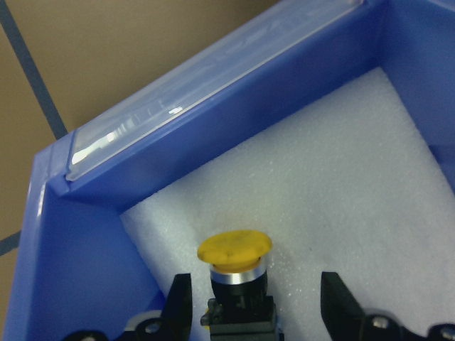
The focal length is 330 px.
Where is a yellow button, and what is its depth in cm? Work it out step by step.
Location: (234, 251)
Edges: (197, 251), (268, 251)
Span in pixels = 268 - 197 = 71 px
True span ~ 3.8 cm
Depth = focal length * true span / span in pixels = 330 * 3.8 / 71 = 17.7 cm
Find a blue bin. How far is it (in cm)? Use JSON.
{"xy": [82, 277], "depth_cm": 14.5}
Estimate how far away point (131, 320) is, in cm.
12.0
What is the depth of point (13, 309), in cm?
11.6
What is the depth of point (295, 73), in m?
0.162
